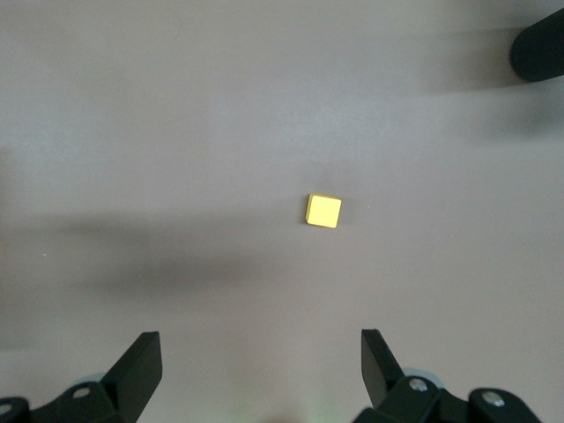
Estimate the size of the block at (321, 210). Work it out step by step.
True size ≈ 5.8 cm
Opposite edges: (306, 208), (339, 214)
Apparent size = sqrt((339 - 306)^2 + (214 - 208)^2) = 34 px
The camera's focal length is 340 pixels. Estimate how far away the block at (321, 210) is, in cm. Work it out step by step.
Distance = focal length * true size / apparent size = 340 * 5.8 / 34 = 58.0 cm
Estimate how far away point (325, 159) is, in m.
0.622
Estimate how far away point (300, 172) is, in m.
0.625
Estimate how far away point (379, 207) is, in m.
0.636
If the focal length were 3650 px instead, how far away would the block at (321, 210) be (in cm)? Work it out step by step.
Distance = focal length * true size / apparent size = 3650 * 5.8 / 34 = 622.6 cm
